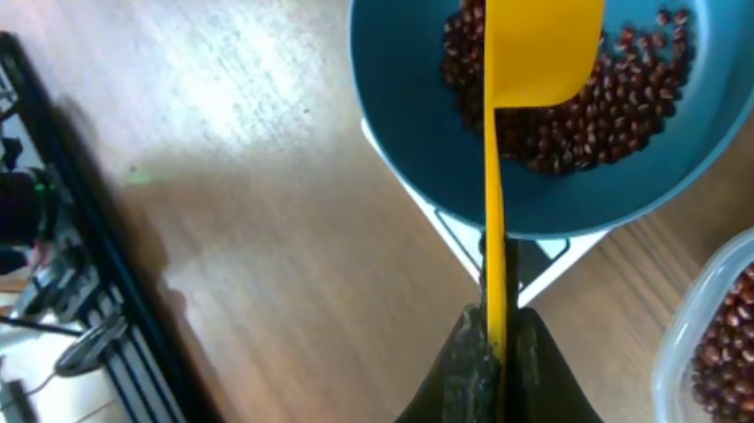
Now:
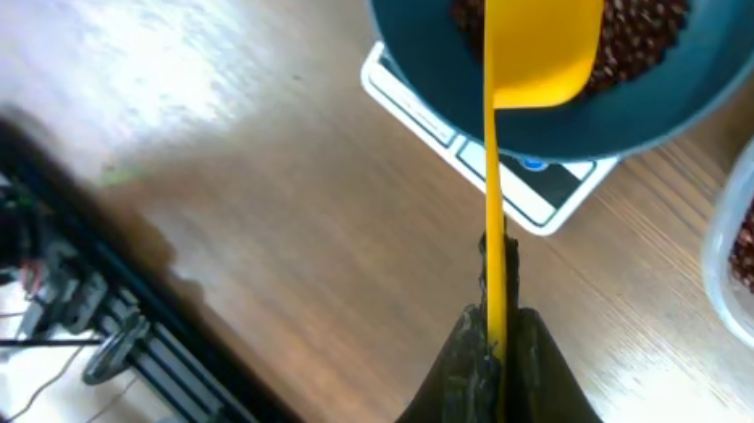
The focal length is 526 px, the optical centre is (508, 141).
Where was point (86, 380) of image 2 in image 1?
[58, 370]
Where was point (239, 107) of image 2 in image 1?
[252, 130]
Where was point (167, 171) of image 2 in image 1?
[178, 180]
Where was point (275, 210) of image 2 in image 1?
[263, 236]
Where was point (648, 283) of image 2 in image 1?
[613, 386]
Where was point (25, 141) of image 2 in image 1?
[71, 131]
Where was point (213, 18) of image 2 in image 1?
[247, 44]
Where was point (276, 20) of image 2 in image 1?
[300, 54]
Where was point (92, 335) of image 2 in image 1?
[77, 326]
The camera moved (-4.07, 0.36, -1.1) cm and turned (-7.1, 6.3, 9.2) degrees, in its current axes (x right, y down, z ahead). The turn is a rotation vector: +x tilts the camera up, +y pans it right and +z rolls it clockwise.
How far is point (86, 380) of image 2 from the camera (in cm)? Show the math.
Match in image 1: (58, 370)
Lens distortion: small
Without the rotation = (58, 370) rotated by (7.1, -6.3, -9.2) degrees = (19, 390)
Shift in x = 19 - 86 = -67 px
Pixels from centre = 19 - 508 = -489 px
Depth = (focal length * move right - pixels from centre * move ahead) / shift = (526 * (-4.07) - (-489) * (-1.1)) / (-67) = (-2140.82 - 537.9) / (-67) = -2678.72 / (-67) = 40.0 cm
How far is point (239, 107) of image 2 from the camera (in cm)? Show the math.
Match in image 1: (252, 130)
Lens distortion: small
Without the rotation = (252, 130) rotated by (7.1, -6.3, -9.2) degrees = (171, 111)
Shift in x = 171 - 239 = -68 px
Pixels from centre = 171 - 508 = -337 px
Depth = (focal length * move right - pixels from centre * move ahead) / shift = (526 * (-4.07) - (-337) * (-1.1)) / (-68) = (-2140.82 - 370.7) / (-68) = -2511.52 / (-68) = 36.9 cm
